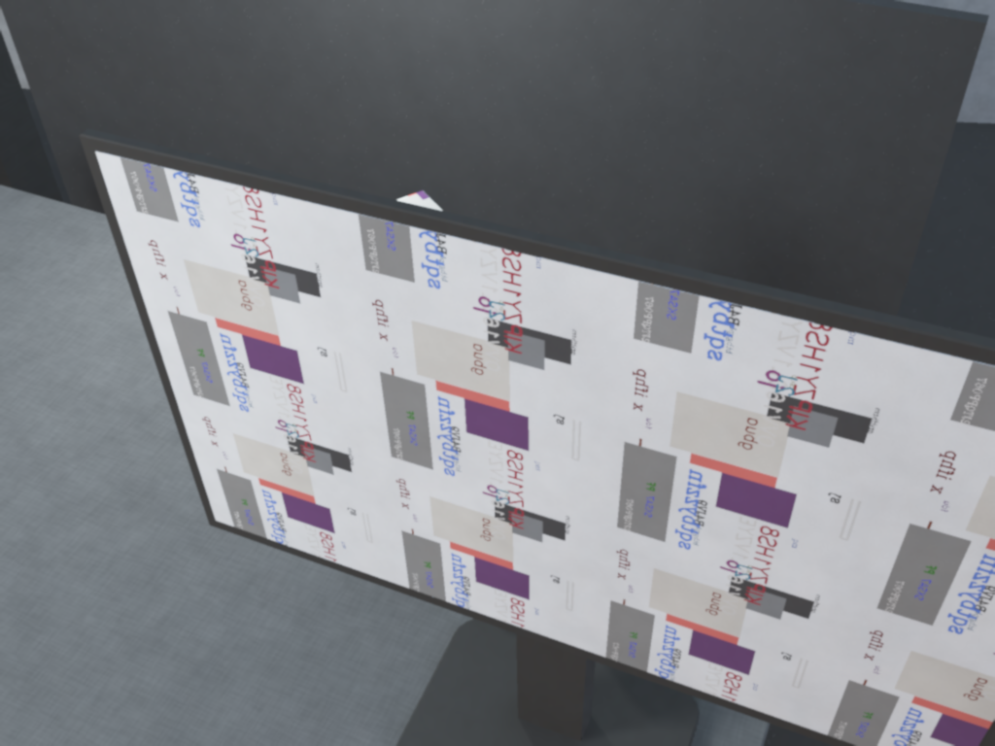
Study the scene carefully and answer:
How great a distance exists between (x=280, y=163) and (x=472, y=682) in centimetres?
105.7

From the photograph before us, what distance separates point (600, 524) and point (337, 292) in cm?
21.0

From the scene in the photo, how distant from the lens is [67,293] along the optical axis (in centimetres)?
130.9

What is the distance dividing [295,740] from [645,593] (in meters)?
0.367

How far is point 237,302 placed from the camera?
650mm

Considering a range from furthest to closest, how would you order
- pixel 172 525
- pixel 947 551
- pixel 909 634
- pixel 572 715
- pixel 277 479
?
pixel 172 525, pixel 572 715, pixel 277 479, pixel 909 634, pixel 947 551

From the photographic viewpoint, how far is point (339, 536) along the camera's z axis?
78.3 cm

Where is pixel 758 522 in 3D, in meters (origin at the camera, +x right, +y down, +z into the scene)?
(0.144, 0.083, 0.593)

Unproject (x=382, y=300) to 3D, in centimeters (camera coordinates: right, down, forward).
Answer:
(-6.4, -4.0, 59.7)

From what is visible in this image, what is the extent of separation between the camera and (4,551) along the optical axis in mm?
1027

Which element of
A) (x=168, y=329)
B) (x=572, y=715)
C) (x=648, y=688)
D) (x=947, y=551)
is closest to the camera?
(x=947, y=551)

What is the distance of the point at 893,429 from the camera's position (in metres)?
0.512

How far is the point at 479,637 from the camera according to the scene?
3.067 feet

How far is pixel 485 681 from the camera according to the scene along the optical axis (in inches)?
35.60

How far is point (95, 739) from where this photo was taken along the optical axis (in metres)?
0.885

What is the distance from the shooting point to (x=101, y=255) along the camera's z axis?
4.471 ft

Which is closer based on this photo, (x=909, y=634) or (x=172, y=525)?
(x=909, y=634)

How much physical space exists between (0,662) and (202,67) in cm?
101.5

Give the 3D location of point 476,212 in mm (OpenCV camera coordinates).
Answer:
(-31, -241, 1605)

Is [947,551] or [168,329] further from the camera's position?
[168,329]

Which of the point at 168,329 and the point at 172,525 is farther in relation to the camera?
the point at 172,525

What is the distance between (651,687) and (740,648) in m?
0.239

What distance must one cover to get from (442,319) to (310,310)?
0.089m
